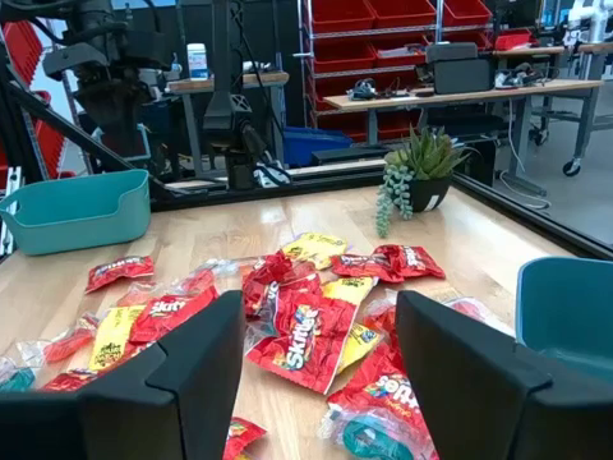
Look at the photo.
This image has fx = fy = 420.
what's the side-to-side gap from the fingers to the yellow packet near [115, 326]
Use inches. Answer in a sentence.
The horizontal offset in the image from the tool tip to the yellow packet near [115, 326] is 7 inches left.

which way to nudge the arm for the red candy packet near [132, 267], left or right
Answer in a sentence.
To center on the red candy packet near [132, 267], the arm must translate left.

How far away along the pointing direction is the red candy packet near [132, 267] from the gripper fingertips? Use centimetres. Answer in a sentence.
Ignoring sideways offset, the red candy packet near [132, 267] is ahead of the fingertips along the gripper's pointing direction by 37 centimetres.

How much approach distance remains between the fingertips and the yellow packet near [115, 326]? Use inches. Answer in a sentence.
The along-axis distance from the fingertips to the yellow packet near [115, 326] works out to 9 inches.

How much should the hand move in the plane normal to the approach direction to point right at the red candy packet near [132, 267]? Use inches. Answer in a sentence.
In the tool frame, pointing the fingers straight at the red candy packet near [132, 267] calls for a shift of 8 inches left and 6 inches down.

